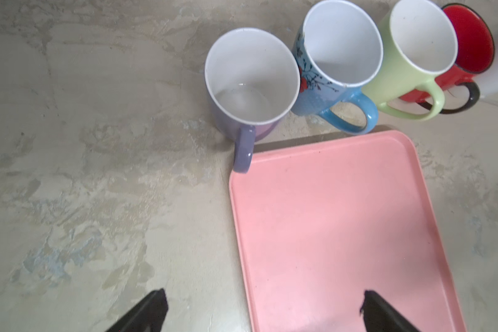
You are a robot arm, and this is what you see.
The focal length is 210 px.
Is pulling the purple mug at (252,70) to the right in the photo a way to move it away from the green mug at (417,32)? no
Would the left-right distance between the purple mug at (252,70) and the green mug at (417,32) start shrinking if the purple mug at (252,70) rolled toward the left of the picture? no
Suppose another picture is butted against this photo's right edge. Is the pink tray at (336,223) nearer that shared border than the opposite edge? yes
